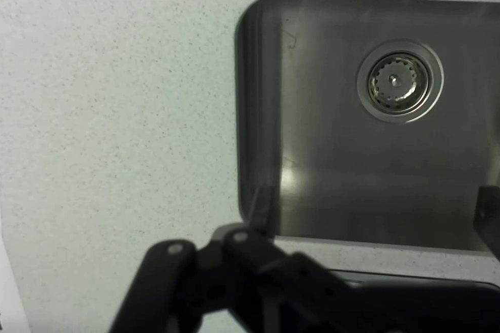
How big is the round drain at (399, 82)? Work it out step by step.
Real size ~ 11.8 cm
Edge pixels: (357, 82), (442, 82)
Size in pixels = 442 - 357 = 85 px
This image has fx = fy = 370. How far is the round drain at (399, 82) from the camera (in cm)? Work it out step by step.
Distance from the camera = focal length * real size / size in pixels = 370 * 11.8 / 85 = 51.4 cm
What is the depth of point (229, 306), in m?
0.117
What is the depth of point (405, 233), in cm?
48.9
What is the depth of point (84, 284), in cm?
48.7
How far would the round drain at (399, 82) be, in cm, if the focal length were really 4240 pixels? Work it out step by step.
Distance from the camera = focal length * real size / size in pixels = 4240 * 11.8 / 85 = 588.6 cm
